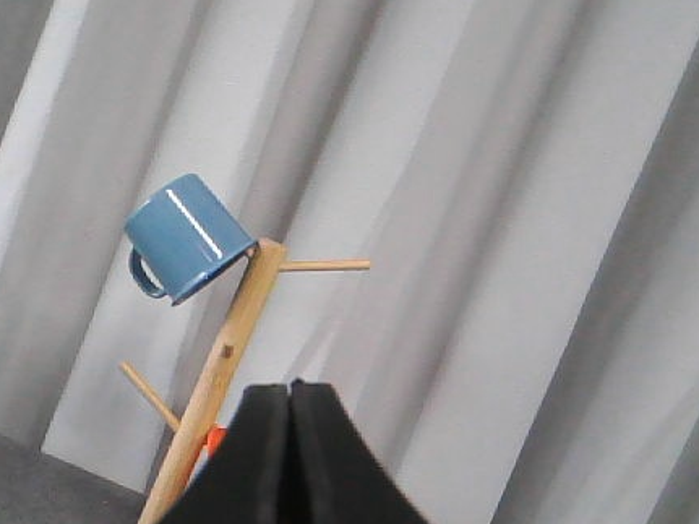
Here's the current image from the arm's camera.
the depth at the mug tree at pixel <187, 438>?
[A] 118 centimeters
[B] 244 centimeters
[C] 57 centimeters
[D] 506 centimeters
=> [C] 57 centimeters
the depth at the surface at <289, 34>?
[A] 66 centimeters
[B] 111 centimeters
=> [A] 66 centimeters
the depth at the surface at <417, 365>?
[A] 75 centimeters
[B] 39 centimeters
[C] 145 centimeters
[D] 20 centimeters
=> [A] 75 centimeters
